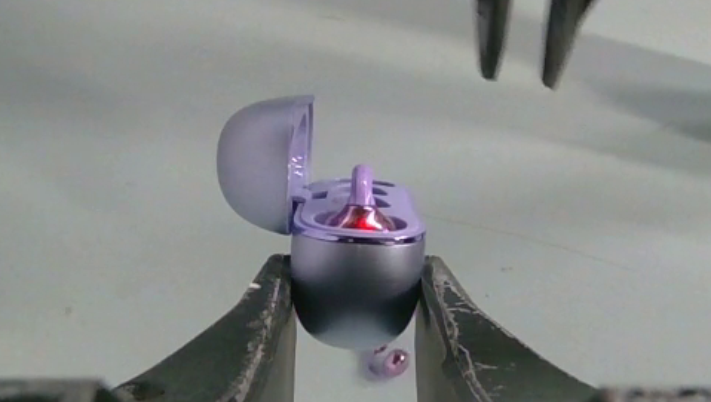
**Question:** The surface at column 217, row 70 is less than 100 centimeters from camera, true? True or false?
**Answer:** True.

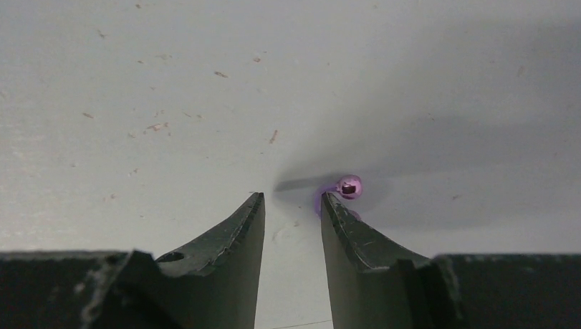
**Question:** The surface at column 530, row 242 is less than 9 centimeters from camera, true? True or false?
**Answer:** False.

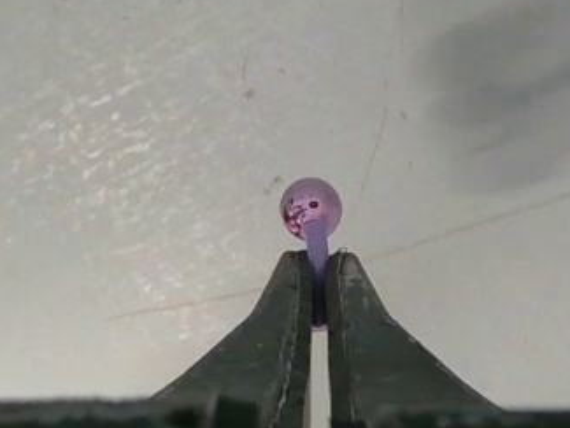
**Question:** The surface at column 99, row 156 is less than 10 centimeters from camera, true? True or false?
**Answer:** False.

